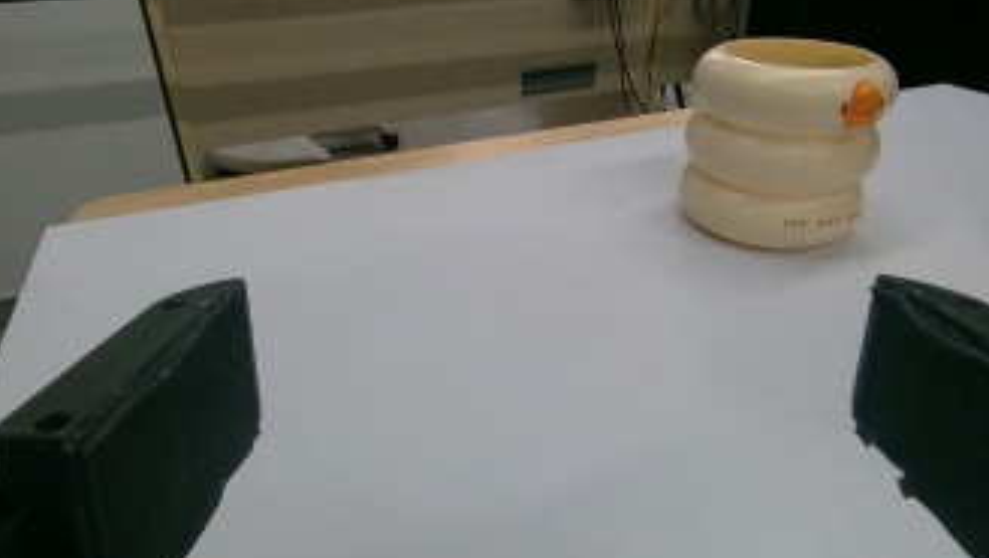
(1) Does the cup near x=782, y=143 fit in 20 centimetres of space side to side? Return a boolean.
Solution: True
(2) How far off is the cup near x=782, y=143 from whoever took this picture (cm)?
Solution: Approx. 33.4 centimetres.
